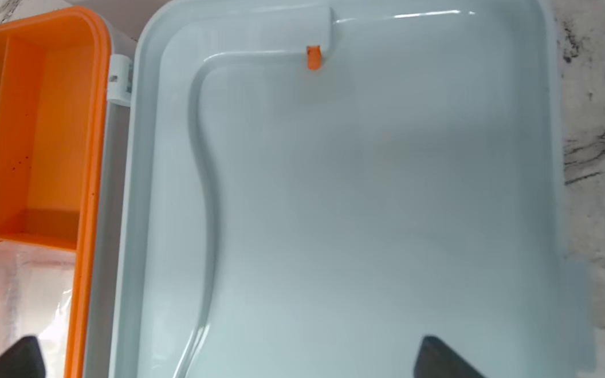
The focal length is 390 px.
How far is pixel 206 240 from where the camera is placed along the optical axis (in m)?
0.17

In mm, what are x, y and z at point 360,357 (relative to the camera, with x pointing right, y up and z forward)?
(20, -60, 164)

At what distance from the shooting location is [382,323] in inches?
6.42

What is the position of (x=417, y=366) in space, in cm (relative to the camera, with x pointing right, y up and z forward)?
(3.0, -4.6, 12.2)

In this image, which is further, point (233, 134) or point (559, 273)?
point (233, 134)

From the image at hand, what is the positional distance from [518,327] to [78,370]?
0.17 m

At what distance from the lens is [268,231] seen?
17.0 centimetres

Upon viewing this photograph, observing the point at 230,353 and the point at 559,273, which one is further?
the point at 230,353

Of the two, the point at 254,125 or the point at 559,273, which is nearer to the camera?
the point at 559,273

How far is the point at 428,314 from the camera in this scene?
16.0 cm

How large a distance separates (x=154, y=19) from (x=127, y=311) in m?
0.12

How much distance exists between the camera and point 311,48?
0.535 feet

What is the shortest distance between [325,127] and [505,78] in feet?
0.23

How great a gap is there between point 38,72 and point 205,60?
0.373ft

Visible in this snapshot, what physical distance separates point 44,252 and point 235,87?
0.413 ft

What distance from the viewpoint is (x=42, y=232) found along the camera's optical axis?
192mm

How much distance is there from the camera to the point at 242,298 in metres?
0.17

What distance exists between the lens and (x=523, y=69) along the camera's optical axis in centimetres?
15.5

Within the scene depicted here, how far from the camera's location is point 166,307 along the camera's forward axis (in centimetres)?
16.6

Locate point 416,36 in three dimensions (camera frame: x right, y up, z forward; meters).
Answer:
(0.045, 0.059, 0.164)
